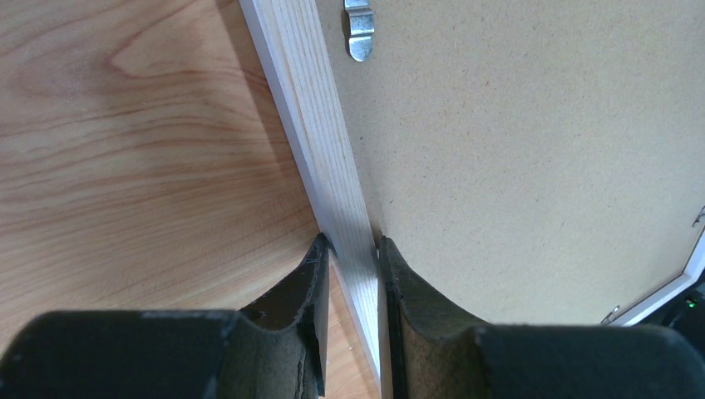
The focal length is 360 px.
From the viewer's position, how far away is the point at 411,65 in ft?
0.411

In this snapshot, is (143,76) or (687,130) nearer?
(143,76)

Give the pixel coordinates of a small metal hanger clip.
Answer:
(358, 29)

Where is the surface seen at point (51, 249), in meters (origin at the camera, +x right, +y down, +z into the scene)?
(-0.094, 0.014, 0.109)

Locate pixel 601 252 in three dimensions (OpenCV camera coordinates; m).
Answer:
(0.170, 0.035, 0.250)

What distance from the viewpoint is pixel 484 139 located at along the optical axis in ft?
0.505

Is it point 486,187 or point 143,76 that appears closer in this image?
point 143,76

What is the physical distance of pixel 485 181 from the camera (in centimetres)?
16.7

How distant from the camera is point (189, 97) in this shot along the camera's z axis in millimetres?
105

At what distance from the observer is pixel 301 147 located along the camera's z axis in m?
0.116

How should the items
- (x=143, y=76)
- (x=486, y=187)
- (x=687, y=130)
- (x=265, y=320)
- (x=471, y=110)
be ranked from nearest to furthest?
(x=265, y=320) < (x=143, y=76) < (x=471, y=110) < (x=486, y=187) < (x=687, y=130)

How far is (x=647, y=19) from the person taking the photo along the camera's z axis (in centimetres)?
16.0

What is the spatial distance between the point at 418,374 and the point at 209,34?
10.1 centimetres

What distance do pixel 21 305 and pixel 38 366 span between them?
116 millimetres

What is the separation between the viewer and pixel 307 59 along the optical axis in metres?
0.104

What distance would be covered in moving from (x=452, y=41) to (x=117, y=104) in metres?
0.108

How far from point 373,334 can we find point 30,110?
0.492 ft

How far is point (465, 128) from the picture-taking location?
5.81 inches
